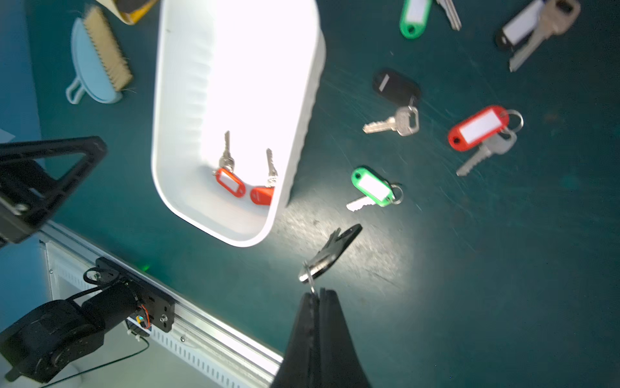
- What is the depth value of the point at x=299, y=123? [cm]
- 19.7 cm
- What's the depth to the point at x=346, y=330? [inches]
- 2.8 in
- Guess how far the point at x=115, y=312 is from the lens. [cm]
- 37.4 cm
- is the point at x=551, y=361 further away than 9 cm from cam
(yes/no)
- yes
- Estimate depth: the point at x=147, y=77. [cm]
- 31.4 cm
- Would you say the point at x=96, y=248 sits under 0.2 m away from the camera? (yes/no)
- no
